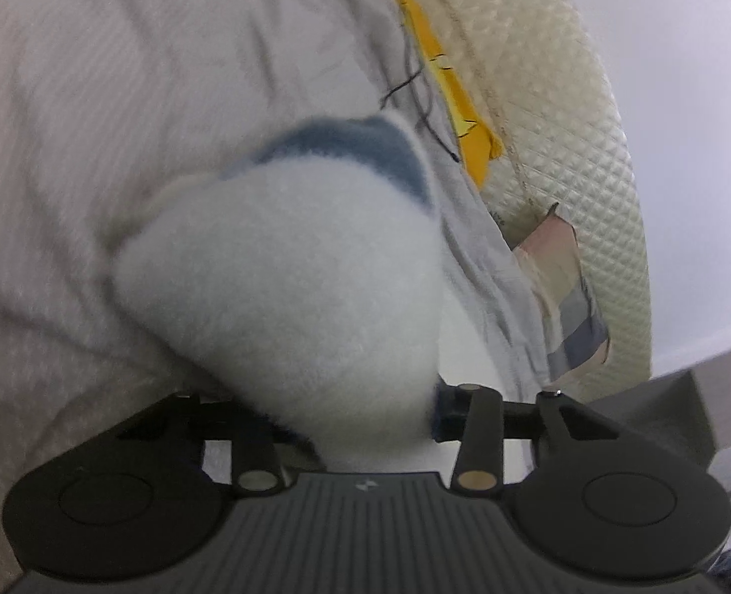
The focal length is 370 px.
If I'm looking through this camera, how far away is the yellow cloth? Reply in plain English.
The yellow cloth has a depth from the camera of 0.725 metres.
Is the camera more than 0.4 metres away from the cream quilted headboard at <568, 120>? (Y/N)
Y.
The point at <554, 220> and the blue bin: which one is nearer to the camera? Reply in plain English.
I can't spot any blue bin.
